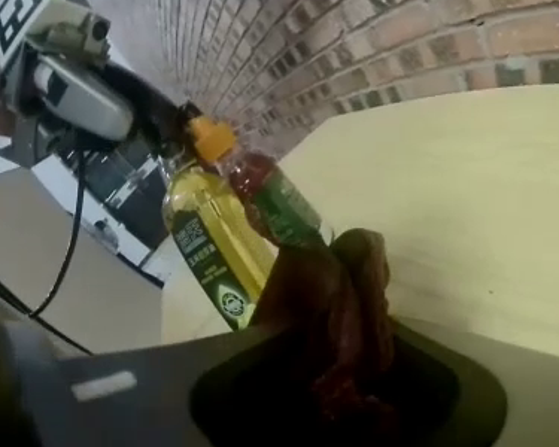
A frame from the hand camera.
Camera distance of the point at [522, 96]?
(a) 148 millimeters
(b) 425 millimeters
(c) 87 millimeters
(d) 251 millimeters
a
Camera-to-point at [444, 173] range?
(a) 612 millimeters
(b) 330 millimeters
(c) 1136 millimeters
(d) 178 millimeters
d
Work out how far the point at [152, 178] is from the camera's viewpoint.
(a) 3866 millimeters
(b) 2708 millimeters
a
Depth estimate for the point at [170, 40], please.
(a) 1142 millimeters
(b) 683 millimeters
a
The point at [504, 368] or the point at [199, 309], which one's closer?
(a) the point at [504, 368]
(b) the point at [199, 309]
a
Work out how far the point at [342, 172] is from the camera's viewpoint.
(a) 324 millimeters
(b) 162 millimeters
a
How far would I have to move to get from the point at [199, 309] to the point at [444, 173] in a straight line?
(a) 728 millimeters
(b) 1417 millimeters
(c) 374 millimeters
c
